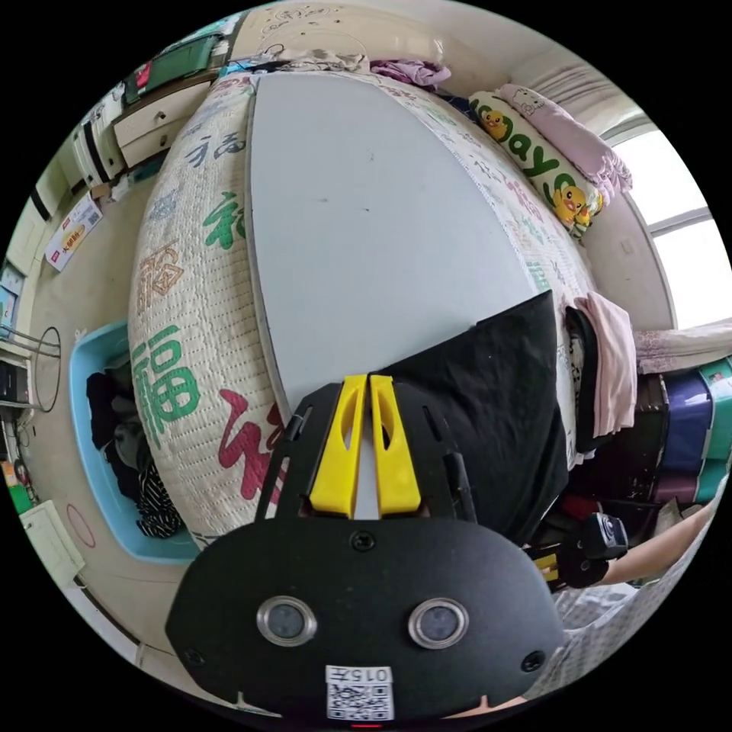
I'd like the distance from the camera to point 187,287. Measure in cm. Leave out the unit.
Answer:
17.5
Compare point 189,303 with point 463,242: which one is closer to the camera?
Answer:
point 189,303
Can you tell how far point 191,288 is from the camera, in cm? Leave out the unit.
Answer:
17.7
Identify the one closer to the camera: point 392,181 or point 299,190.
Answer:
point 299,190
